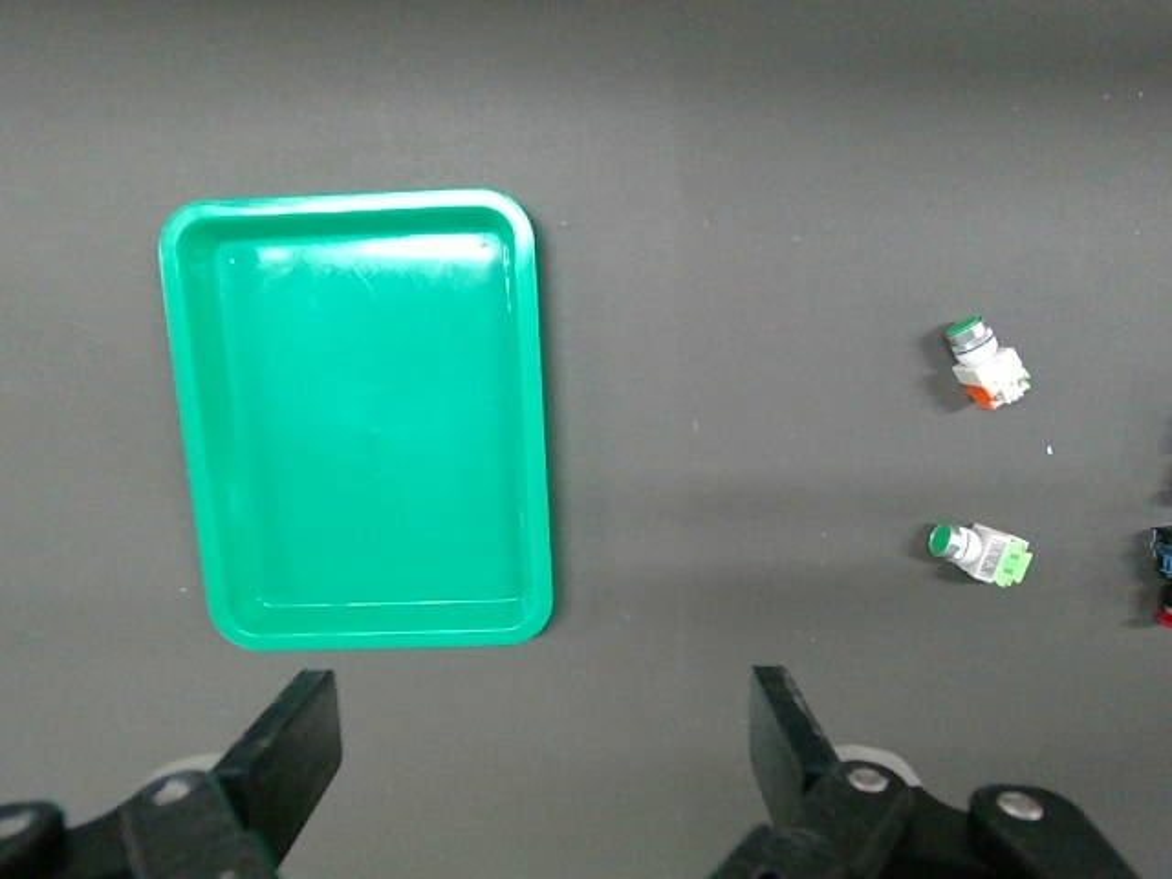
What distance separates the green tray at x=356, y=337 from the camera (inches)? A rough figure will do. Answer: Roughly 21 in
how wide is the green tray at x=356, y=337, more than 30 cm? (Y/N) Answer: N
